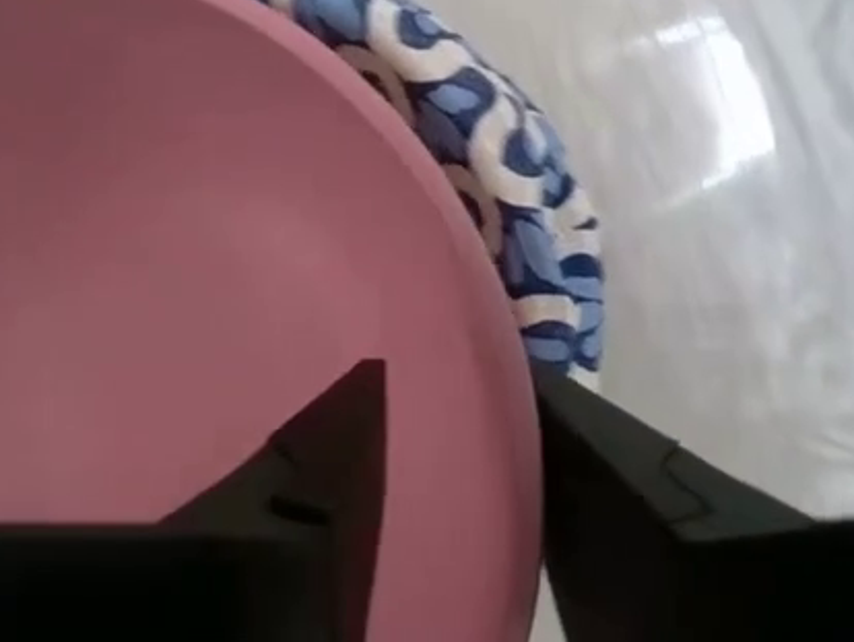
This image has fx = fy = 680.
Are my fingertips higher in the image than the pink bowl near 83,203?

no

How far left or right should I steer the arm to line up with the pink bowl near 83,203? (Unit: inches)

left: 2.8 in

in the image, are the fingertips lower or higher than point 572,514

higher

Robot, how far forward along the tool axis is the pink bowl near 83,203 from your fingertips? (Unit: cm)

3.5 cm

